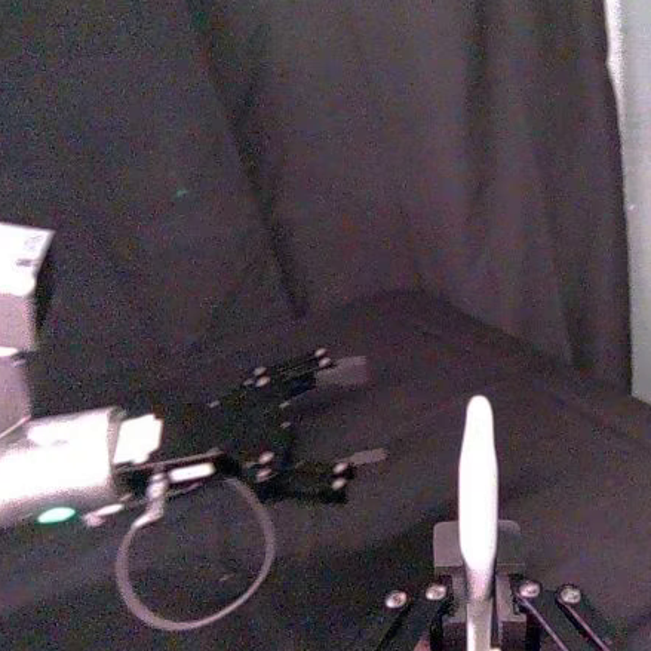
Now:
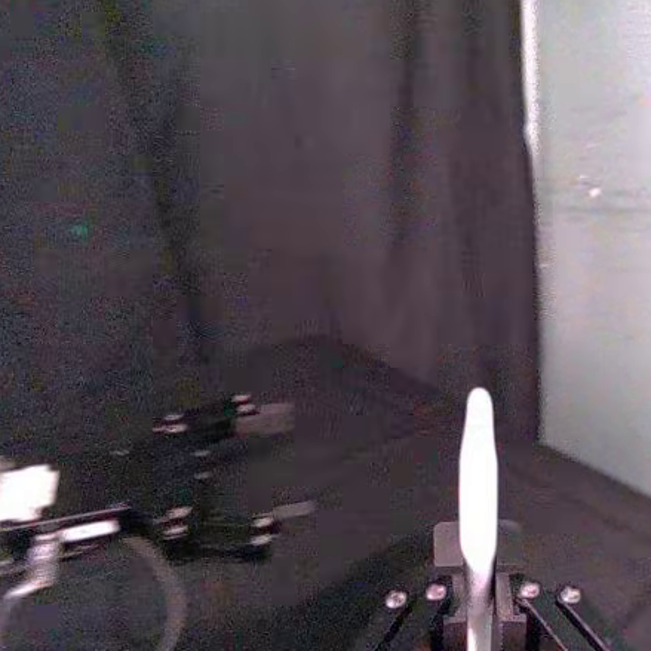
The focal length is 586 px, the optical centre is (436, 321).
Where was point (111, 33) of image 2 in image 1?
[191, 5]
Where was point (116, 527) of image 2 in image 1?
[212, 470]
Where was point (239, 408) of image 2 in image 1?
[320, 362]
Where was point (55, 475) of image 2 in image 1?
[161, 423]
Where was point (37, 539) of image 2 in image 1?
[151, 478]
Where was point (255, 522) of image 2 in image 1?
[334, 467]
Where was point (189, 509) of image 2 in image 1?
[273, 455]
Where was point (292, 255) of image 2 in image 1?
[374, 210]
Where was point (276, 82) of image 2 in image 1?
[348, 37]
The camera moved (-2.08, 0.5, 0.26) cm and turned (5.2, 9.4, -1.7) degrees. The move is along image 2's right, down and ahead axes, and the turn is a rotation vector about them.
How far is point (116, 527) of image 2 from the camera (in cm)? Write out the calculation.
Same point in image 1: (212, 470)
Lens distortion: small
With the camera's turn undone = (212, 470) rotated by (-5.2, -9.4, 1.7) degrees = (79, 534)
Disparity in x = 79 - 116 = -37 px
Pixels from centre = 79 - 436 = -357 px
Depth = (focal length * move right - pixels from centre * move ahead) / disparity = (586 * (-2.08) - (-357) * 0.26) / (-37) = (-1218.88 - (-92.82)) / (-37) = -1126.06 / (-37) = 30.4 cm
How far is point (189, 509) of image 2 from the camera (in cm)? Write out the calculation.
Same point in image 1: (273, 455)
Lens distortion: small
With the camera's turn undone = (273, 455) rotated by (-5.2, -9.4, 1.7) degrees = (152, 516)
Disparity in x = 152 - 189 = -37 px
Pixels from centre = 152 - 436 = -284 px
Depth = (focal length * move right - pixels from centre * move ahead) / disparity = (586 * (-2.08) - (-284) * 0.26) / (-37) = (-1218.88 - (-73.84)) / (-37) = -1145.04 / (-37) = 30.9 cm
